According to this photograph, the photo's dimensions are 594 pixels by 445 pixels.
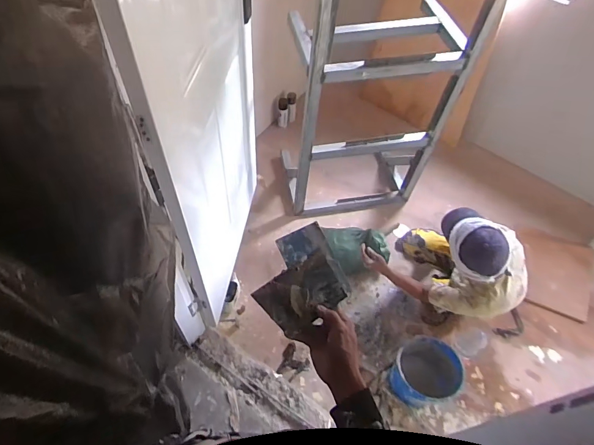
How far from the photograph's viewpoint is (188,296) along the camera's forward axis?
50.50 inches

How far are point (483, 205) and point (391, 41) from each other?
1.224 meters

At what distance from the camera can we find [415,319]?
6.660ft

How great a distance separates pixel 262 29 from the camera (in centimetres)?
229.0

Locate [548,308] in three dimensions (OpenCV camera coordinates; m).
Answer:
(1.459, 0.505, 2.396)

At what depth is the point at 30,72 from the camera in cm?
27.2

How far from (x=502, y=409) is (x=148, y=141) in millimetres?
2012

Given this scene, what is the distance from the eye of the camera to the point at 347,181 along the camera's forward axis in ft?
8.363

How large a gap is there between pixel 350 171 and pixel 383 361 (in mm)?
1189

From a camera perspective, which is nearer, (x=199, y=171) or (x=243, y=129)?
(x=199, y=171)

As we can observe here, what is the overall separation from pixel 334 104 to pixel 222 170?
1.231m

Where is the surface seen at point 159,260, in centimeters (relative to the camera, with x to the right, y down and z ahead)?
(-22.1, 6.0, 61.0)

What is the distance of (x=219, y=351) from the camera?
4.982ft

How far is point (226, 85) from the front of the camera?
115.9cm

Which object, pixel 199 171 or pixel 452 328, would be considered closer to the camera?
pixel 199 171

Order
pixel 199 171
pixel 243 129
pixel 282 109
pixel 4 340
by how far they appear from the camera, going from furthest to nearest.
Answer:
pixel 282 109, pixel 243 129, pixel 199 171, pixel 4 340

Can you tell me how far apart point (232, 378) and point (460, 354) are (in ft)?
3.832

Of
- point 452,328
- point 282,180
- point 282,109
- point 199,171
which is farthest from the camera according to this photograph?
point 282,109

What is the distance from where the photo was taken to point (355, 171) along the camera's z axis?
2544 millimetres

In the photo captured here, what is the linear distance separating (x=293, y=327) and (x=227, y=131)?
0.778 metres

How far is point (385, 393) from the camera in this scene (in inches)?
71.27

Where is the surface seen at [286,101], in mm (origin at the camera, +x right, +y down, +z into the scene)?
(-73, -797, 2557)

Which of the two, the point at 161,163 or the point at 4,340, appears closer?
the point at 4,340
